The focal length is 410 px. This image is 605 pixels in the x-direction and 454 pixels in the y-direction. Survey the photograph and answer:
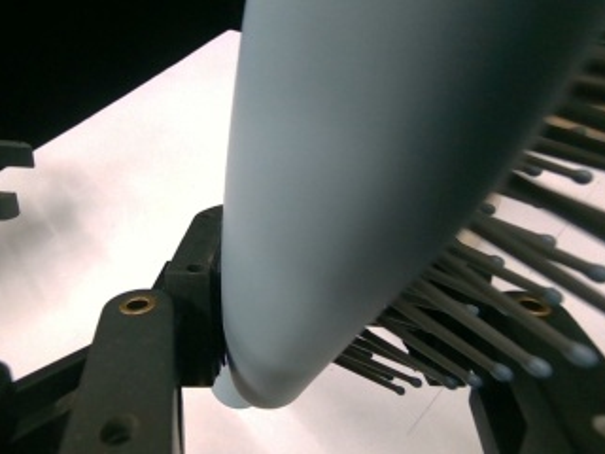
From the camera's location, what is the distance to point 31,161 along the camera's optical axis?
14.17 inches

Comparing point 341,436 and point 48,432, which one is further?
point 341,436

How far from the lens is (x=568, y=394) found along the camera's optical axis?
5.8 cm

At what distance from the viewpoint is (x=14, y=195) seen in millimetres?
307

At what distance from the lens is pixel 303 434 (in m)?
0.239

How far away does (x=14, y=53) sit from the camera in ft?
2.661

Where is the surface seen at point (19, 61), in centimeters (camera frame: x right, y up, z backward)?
(-59.7, 35.0, -82.6)

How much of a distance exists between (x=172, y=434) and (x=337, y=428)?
0.212 meters

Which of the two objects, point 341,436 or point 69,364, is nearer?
point 69,364

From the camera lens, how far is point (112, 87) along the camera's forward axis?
103.0 cm

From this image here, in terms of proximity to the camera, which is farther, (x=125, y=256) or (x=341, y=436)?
(x=125, y=256)

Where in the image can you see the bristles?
(483, 349)

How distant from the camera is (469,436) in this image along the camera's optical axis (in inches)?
8.89

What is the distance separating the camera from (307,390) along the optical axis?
0.835ft

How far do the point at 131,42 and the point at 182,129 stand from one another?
29.04 inches

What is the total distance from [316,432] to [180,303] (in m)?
0.193

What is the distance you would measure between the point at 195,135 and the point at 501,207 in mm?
313

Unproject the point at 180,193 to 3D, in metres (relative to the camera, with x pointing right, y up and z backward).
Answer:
(-0.119, 0.032, -0.393)
